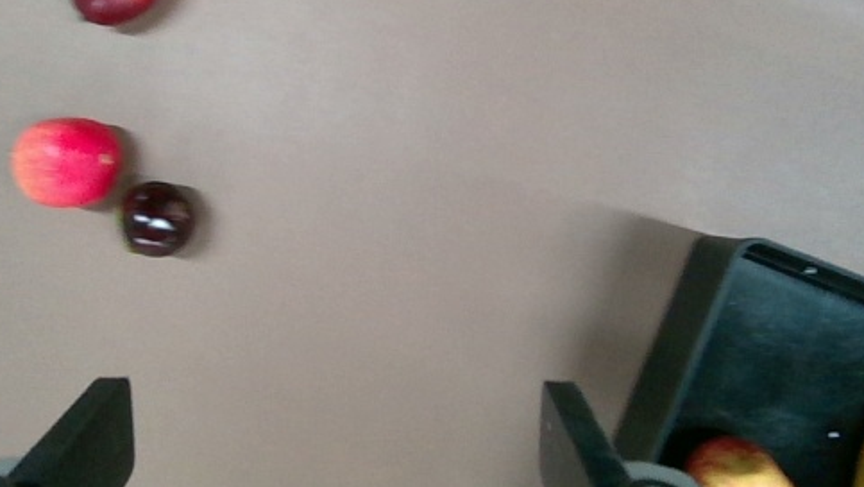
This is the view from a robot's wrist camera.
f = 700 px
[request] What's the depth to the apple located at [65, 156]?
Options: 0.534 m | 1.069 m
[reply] 0.534 m
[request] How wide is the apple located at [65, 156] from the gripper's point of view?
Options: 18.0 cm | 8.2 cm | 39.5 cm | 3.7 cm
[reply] 8.2 cm
